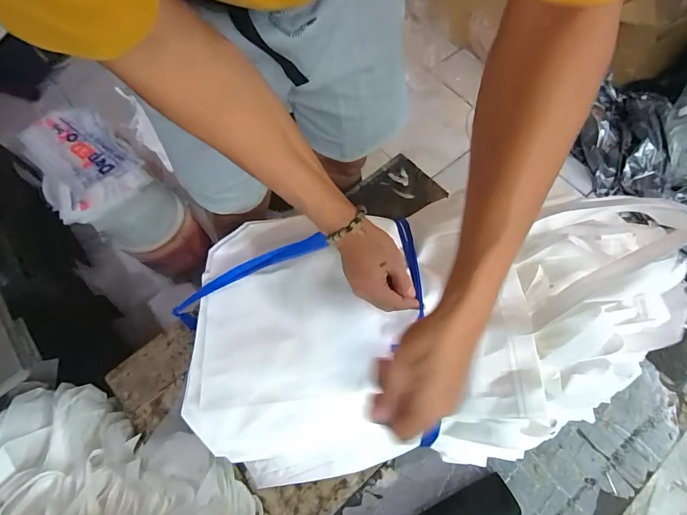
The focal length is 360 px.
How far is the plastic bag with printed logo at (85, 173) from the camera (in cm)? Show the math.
Endpoints: (48, 113), (115, 207)
Physical span ≈ 26.2 cm
Span in pixels = √((115 − 48)² + (207 − 113)²) = 115 px
Distance = focal length × physical span ÷ span in pixels = 360 × 26.2 ÷ 115 = 82.0 cm
